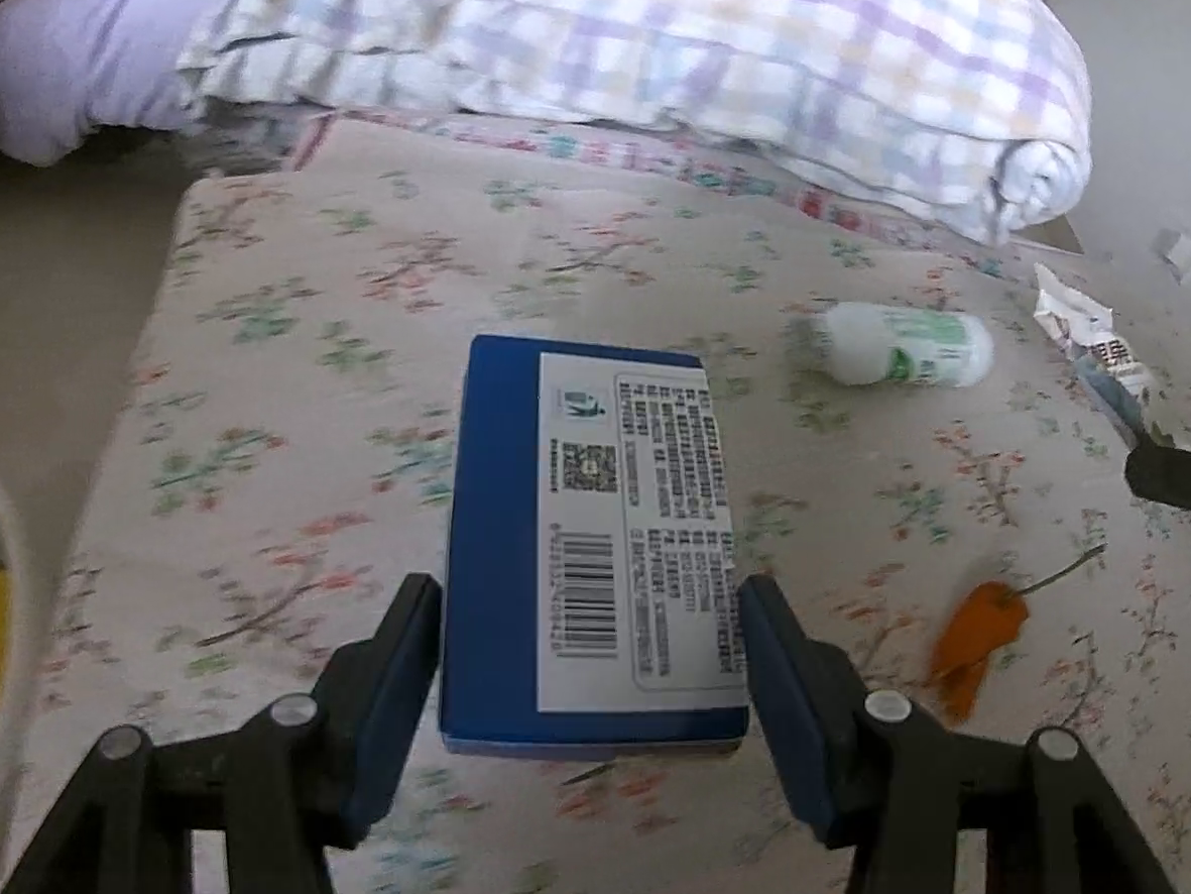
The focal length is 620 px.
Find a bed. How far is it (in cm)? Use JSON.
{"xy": [371, 425], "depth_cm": 22.3}
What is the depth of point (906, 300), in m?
0.324
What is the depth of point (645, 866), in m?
0.148
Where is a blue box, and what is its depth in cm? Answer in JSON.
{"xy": [593, 526], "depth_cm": 12.0}
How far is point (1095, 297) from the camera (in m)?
0.389
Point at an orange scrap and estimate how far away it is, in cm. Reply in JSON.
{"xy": [976, 637], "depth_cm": 18.9}
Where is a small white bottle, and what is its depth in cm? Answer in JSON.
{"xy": [906, 344], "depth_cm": 25.3}
